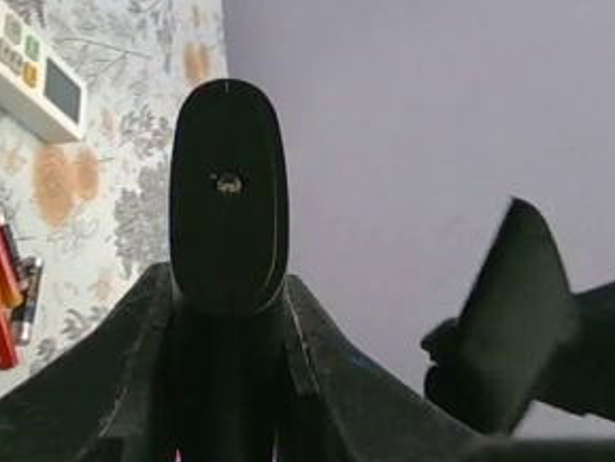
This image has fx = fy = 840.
Can you tell if the point at (x=294, y=269) is closer to the camera than the point at (x=118, y=139)? True or false?

False.

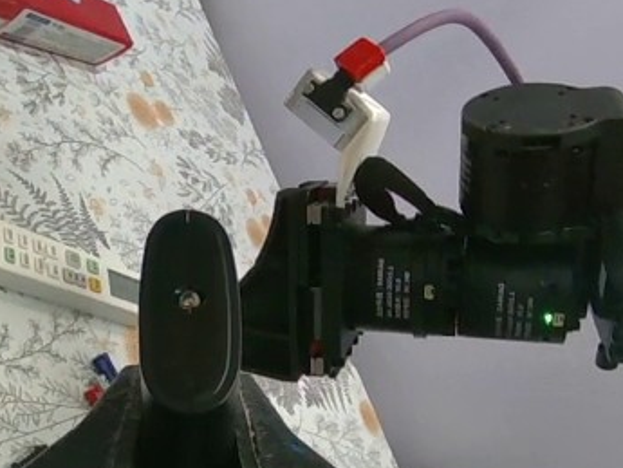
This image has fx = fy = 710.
Can you tell if the point at (x=17, y=147) is closer to the camera than the point at (x=163, y=447)? True or false?

False.

